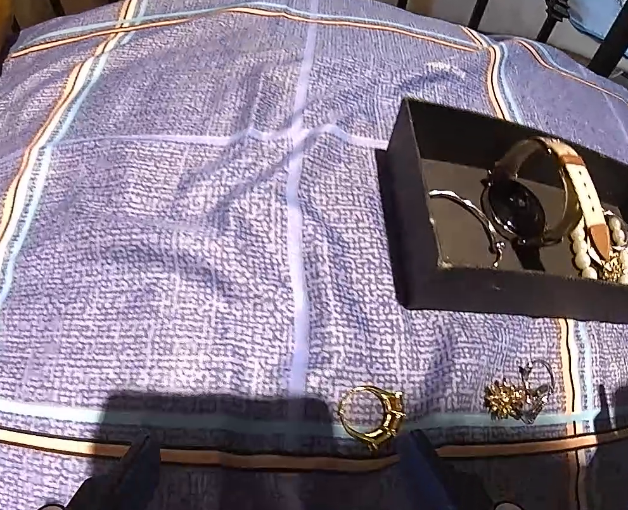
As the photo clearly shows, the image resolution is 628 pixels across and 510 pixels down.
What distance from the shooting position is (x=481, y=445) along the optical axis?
139 millimetres

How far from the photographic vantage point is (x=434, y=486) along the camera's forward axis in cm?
7.8

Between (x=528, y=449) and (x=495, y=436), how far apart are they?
0.021 m

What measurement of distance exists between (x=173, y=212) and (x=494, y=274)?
0.468ft

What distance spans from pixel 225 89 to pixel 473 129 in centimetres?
14.5

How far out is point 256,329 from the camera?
0.152 m

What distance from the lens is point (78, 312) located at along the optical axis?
146 mm

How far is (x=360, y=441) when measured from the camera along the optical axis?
0.440 ft

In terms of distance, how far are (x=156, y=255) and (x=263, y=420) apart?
0.275 ft

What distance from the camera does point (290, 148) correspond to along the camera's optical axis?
19.9 cm

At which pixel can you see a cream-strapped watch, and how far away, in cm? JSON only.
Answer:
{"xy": [526, 204], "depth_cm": 19.7}

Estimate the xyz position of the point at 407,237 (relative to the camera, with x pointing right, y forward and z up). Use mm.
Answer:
(41, 166, 9)

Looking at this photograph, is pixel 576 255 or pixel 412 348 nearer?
pixel 412 348

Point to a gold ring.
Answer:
(371, 409)

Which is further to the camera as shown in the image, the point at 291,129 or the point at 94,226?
the point at 291,129

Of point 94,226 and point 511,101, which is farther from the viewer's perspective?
point 511,101

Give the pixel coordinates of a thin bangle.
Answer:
(481, 215)

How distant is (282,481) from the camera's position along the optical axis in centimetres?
12.2

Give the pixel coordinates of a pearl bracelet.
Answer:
(592, 251)

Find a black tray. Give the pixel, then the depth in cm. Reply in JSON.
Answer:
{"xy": [529, 288], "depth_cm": 14.6}

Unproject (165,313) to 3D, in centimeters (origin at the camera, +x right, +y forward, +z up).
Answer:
(-6.1, 15.0, -2.3)

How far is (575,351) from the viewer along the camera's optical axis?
0.556 ft
